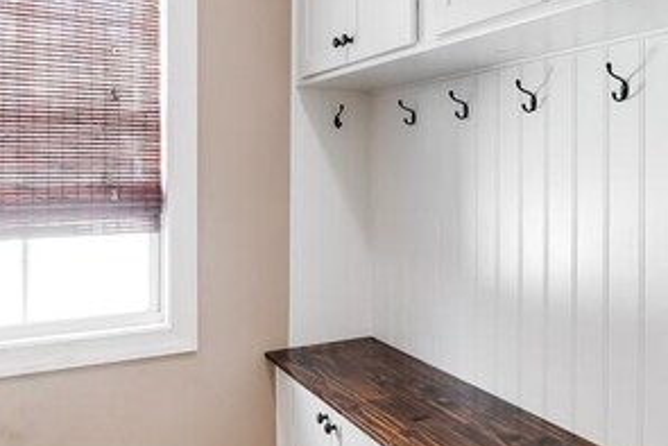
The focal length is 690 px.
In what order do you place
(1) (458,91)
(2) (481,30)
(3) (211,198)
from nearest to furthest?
(2) (481,30) → (1) (458,91) → (3) (211,198)

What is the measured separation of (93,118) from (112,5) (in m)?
0.37

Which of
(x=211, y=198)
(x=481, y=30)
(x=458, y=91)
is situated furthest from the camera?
(x=211, y=198)

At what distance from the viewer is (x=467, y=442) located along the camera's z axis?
174 cm

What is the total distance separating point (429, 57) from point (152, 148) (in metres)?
1.05

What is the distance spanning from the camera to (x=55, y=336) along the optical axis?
7.74ft

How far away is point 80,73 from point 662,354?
6.18 ft

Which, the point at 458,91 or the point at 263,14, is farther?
the point at 263,14

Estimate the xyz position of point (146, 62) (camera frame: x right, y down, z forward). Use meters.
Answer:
(-0.61, -0.54, 2.38)

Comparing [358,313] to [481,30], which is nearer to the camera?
[481,30]

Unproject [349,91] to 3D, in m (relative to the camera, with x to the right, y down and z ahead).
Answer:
(0.07, -0.50, 2.63)

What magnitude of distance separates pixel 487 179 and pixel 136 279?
1.24 m

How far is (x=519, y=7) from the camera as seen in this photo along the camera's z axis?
4.38 ft

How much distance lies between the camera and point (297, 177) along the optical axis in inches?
102

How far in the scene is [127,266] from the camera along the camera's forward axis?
8.09 ft

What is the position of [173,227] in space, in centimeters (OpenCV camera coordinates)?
(-52, 1, 242)

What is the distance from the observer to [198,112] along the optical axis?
241cm

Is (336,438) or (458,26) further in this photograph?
(336,438)

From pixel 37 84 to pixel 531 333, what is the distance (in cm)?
166

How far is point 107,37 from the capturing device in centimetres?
232

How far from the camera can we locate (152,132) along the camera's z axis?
2401 millimetres

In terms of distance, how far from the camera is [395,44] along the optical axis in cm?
180

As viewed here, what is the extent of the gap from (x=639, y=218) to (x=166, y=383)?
65.3 inches
